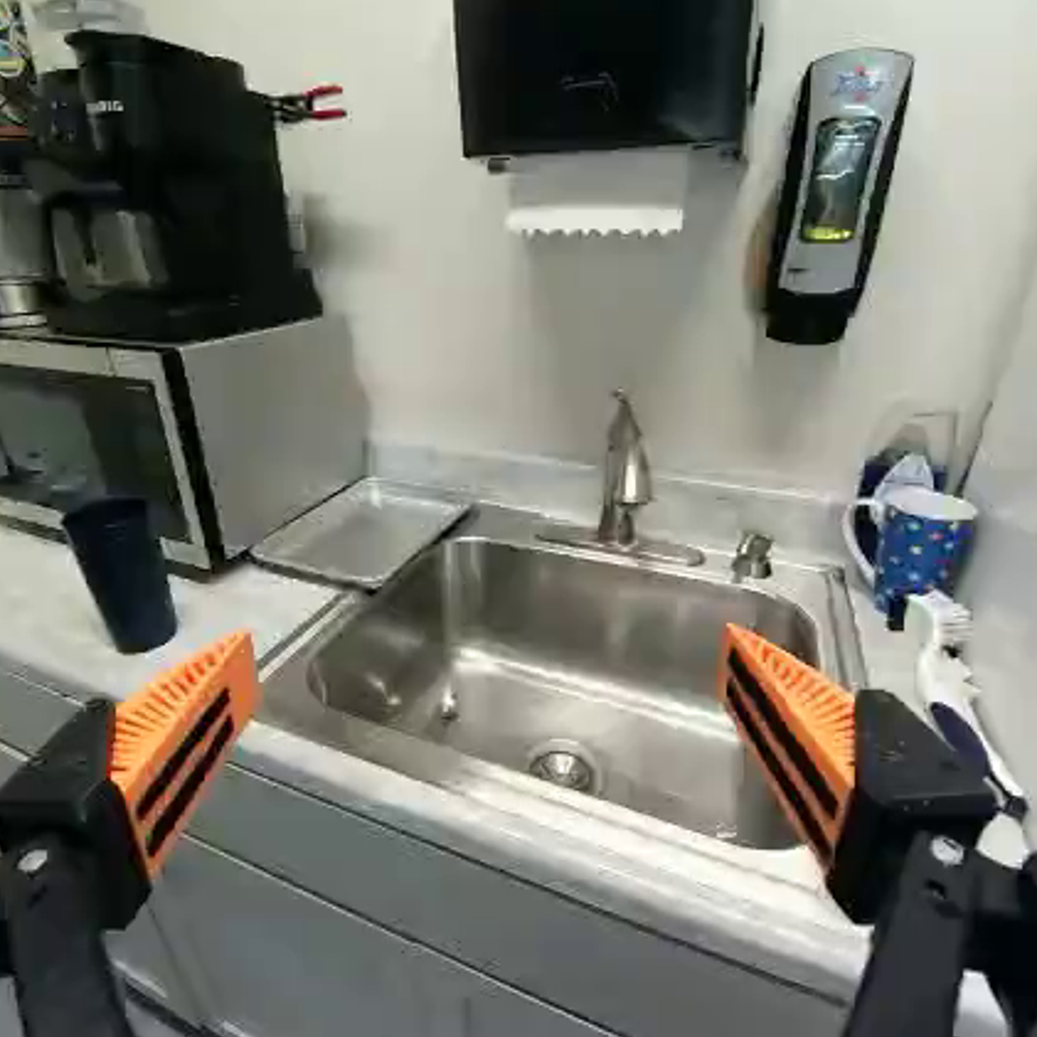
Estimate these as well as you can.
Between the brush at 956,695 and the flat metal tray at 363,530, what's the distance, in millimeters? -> roughly 735 millimeters
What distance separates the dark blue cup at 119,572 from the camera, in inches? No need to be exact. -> The depth is 24 inches.
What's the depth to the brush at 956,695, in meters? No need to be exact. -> 0.55 meters or so.
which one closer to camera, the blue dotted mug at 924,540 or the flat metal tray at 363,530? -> The blue dotted mug, by the look of it.
